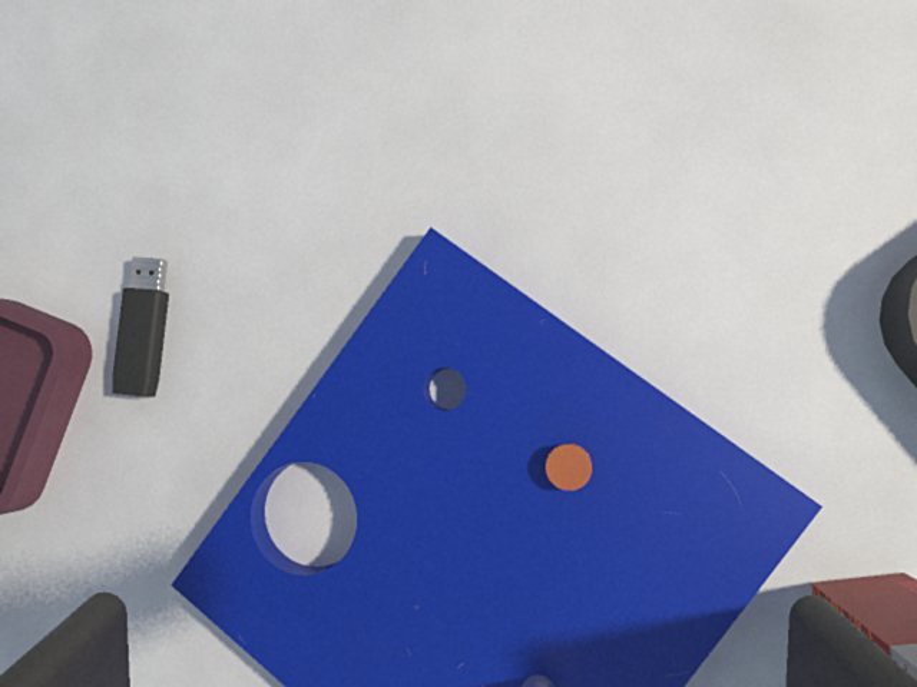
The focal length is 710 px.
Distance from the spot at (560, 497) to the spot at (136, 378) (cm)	15.8
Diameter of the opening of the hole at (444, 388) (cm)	1.5
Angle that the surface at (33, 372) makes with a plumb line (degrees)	90
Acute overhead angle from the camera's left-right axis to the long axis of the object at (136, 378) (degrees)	84
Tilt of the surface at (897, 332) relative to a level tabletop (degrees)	90
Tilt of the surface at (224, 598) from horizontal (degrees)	0
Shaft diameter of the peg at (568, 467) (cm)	1.4
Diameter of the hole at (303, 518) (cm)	3.8
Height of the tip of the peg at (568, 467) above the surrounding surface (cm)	0.6
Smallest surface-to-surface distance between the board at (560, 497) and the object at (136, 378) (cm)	5.0
